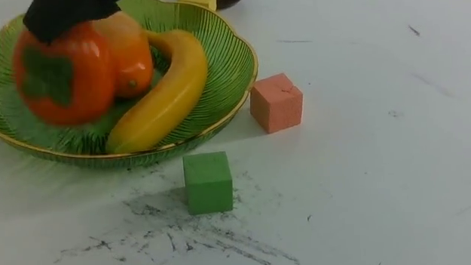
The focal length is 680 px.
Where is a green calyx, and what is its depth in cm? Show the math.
Location: (49, 71)
Opposite edges: (25, 71), (71, 83)
Apparent size = sqrt((71 - 25)**2 + (83 - 71)**2) = 48 px
True size ~ 4.0 cm
Distance = focal length * true size / apparent size = 680 * 4.0 / 48 = 56.7 cm
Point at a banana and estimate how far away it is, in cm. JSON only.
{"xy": [152, 118], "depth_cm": 55.3}
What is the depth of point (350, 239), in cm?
53.9
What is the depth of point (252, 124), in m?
0.622
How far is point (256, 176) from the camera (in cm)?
58.0
